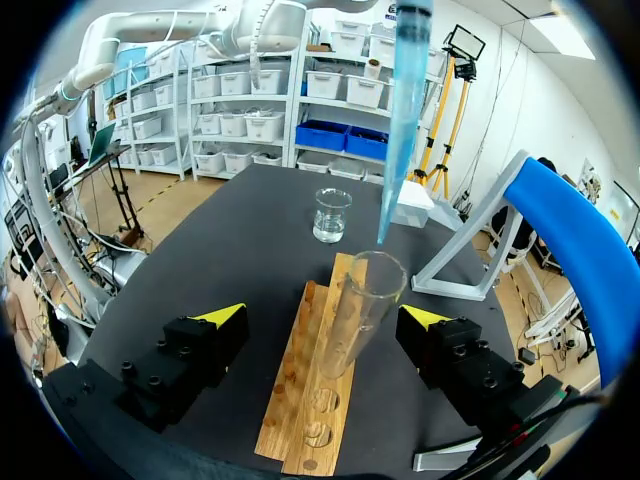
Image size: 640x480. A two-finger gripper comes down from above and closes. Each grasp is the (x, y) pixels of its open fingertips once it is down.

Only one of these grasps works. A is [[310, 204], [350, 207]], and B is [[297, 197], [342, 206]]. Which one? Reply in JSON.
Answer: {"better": "A", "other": "finger_hits_object"}

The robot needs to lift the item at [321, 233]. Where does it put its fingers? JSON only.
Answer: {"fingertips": [[308, 208], [353, 215]]}

